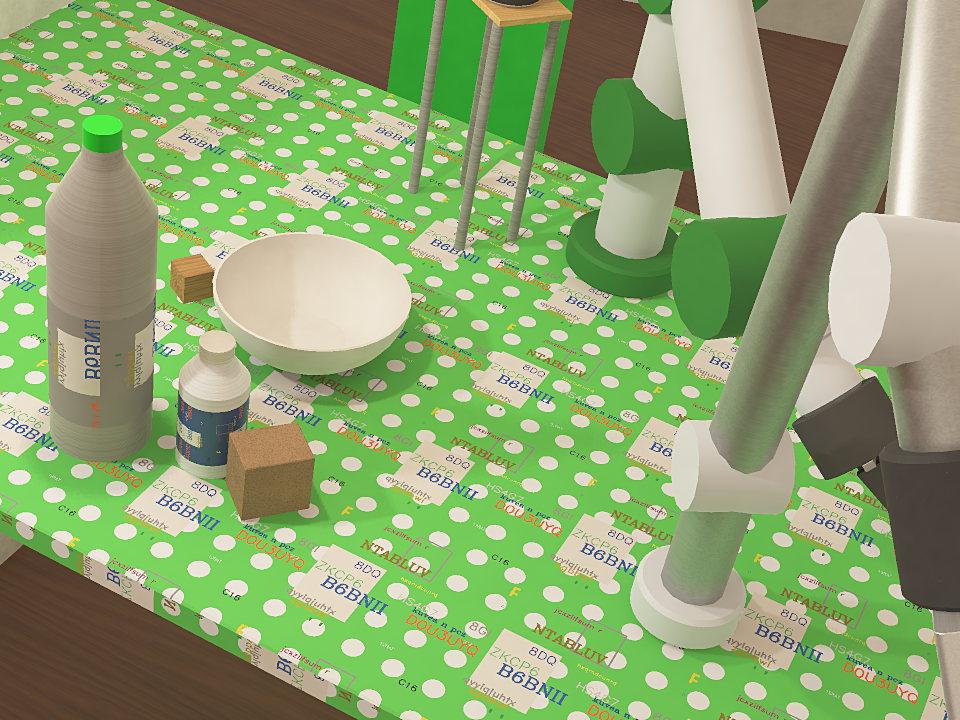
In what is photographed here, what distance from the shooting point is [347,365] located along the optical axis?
1.452m

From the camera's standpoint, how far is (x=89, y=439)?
1344 millimetres

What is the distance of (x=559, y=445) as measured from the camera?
4.828 ft

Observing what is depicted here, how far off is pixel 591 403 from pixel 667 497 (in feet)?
0.451

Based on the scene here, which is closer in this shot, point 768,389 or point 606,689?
point 768,389

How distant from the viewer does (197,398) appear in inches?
51.65

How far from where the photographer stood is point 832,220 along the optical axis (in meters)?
1.034

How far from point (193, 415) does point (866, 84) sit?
635 mm

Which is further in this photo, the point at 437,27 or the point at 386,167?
the point at 386,167

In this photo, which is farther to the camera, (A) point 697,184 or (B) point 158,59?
(B) point 158,59

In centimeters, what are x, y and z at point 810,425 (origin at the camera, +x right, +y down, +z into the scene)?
(26.5, 5.2, 126.0)

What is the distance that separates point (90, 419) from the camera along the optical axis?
4.363 feet

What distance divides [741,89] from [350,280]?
1.456 ft

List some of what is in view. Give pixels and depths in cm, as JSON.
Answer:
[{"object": "box", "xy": [269, 471], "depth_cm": 130.7}]

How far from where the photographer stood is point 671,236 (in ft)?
5.634

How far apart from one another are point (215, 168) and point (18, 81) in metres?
0.278

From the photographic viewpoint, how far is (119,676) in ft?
7.448

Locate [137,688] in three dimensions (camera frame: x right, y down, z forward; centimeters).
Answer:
(-49.2, 47.1, 225.9)
